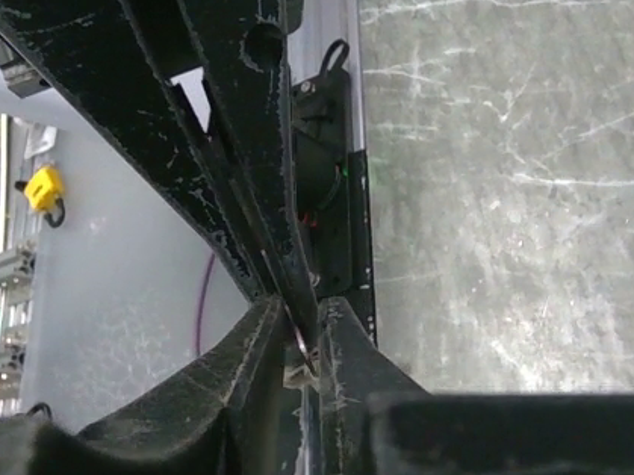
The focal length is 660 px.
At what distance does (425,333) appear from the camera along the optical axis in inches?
18.39

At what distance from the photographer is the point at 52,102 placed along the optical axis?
1.255ft

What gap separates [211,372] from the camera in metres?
0.10

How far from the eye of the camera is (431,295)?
471 millimetres

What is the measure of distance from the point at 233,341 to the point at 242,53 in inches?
2.01

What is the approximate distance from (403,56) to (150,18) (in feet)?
1.50

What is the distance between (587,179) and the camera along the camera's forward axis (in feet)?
1.38

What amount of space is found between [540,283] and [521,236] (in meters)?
0.04

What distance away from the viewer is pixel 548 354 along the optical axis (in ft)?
1.34

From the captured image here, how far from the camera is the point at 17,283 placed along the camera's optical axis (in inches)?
33.47

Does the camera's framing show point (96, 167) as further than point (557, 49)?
Yes

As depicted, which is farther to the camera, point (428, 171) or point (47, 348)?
point (47, 348)

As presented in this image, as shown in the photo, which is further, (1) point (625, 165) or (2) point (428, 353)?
(2) point (428, 353)

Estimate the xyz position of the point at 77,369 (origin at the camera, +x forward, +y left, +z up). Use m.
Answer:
(0.723, 0.261, -0.145)

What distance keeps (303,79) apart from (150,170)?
0.50 meters

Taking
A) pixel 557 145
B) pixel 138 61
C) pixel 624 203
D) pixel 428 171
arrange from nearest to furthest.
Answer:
pixel 138 61
pixel 624 203
pixel 557 145
pixel 428 171

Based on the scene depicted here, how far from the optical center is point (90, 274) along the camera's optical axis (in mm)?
753

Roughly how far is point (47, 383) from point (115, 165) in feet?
0.86

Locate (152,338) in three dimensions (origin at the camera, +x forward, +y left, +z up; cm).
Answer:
(65.4, 16.3, -9.9)

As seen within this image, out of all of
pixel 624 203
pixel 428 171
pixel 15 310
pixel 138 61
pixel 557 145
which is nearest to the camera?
pixel 138 61

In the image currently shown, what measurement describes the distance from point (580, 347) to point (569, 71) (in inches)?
7.36

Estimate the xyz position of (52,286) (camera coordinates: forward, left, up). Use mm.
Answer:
(798, 320, -59)

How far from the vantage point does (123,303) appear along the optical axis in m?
0.70
